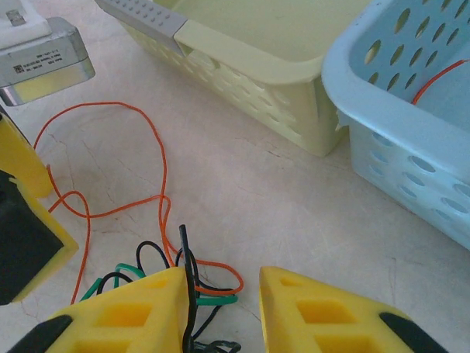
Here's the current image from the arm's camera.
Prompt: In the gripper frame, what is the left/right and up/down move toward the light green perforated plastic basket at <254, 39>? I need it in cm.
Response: It's 2.4 cm to the right and 5.9 cm up.

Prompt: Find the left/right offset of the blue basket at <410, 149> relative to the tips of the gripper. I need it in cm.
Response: Around 4.7 cm to the right.

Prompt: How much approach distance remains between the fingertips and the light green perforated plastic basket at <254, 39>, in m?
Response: 0.171 m or so.

